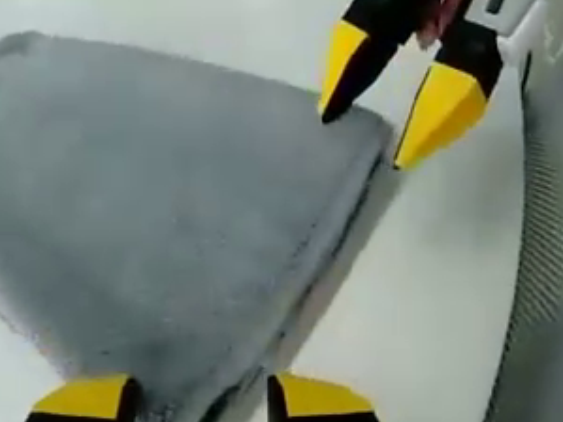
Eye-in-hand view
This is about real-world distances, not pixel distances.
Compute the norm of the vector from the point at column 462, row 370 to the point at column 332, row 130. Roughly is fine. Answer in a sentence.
It's about 134mm.
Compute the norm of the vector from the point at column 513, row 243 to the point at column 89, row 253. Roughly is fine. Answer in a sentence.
It's about 200mm.
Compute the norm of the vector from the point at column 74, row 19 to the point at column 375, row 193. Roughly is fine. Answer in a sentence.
It's about 368mm.
